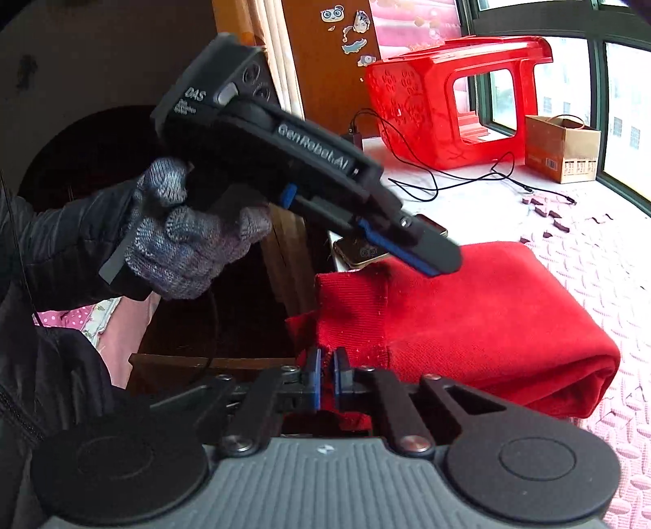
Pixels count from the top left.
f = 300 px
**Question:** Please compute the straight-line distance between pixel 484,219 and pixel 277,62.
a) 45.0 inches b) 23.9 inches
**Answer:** b

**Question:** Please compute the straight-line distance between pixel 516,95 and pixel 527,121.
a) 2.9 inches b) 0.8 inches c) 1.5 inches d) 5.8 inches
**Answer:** a

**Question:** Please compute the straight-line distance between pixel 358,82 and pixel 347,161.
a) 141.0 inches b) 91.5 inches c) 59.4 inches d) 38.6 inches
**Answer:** d

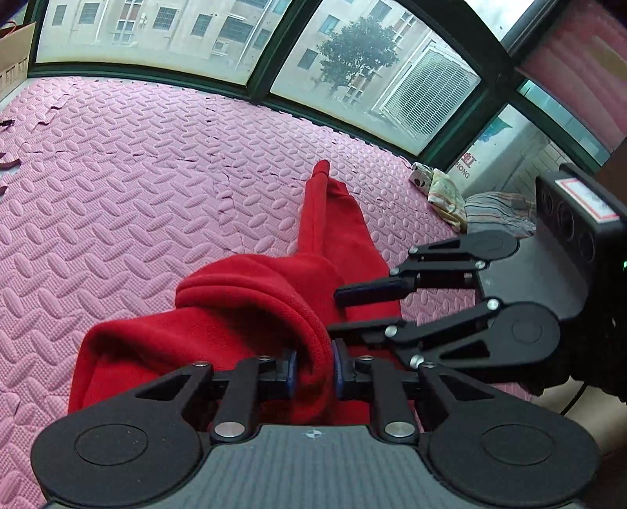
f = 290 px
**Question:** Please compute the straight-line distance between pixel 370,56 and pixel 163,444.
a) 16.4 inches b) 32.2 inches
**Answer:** b

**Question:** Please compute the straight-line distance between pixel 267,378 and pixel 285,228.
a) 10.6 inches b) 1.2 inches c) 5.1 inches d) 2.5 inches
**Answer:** a

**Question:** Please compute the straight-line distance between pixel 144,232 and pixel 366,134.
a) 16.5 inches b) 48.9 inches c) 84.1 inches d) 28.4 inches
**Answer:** d

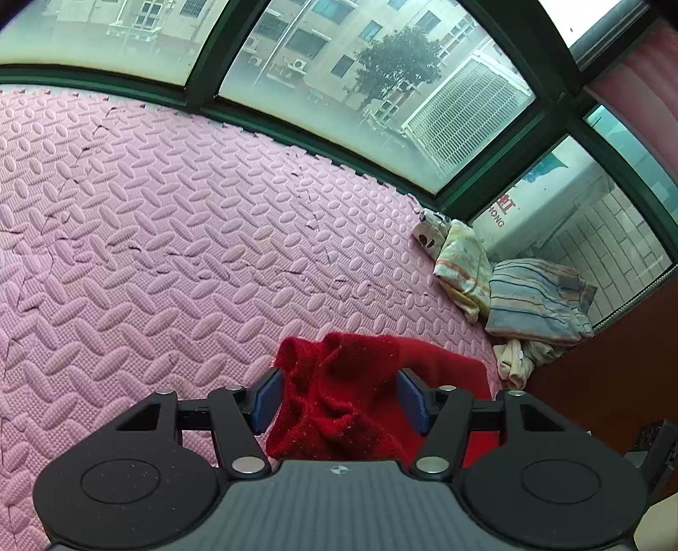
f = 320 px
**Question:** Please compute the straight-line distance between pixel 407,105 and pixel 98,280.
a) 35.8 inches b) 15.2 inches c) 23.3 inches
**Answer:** c

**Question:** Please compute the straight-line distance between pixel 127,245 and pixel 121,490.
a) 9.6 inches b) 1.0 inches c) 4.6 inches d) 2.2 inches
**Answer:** a

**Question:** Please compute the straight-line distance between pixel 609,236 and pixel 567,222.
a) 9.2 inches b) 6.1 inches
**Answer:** a

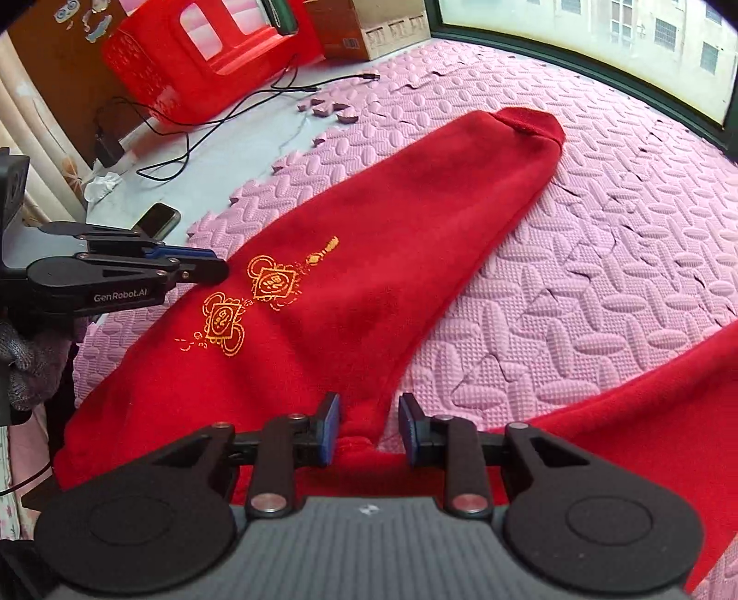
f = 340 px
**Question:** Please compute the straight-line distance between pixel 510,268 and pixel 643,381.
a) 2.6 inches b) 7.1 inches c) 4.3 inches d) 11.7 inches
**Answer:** c

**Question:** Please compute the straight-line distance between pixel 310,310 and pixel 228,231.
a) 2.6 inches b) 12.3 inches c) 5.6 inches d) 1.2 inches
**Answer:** c

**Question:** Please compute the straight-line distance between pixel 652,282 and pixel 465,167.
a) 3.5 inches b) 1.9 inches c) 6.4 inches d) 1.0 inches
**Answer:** c

